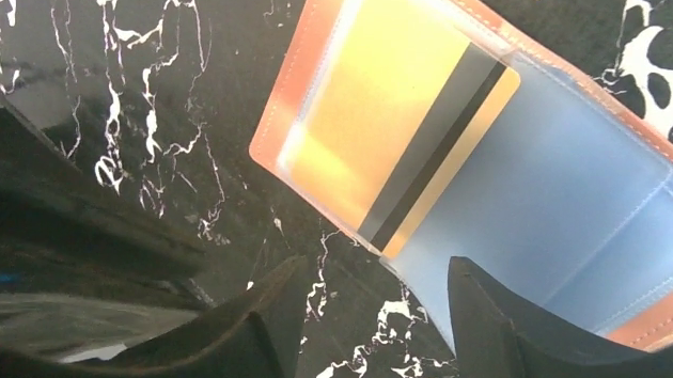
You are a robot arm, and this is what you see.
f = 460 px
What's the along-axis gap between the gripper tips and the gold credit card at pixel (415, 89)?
Estimated 0.047m.

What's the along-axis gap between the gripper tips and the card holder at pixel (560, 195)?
Estimated 0.012m.

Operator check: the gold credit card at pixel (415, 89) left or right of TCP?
My answer: right.

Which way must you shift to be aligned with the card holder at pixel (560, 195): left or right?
Right, no doubt.

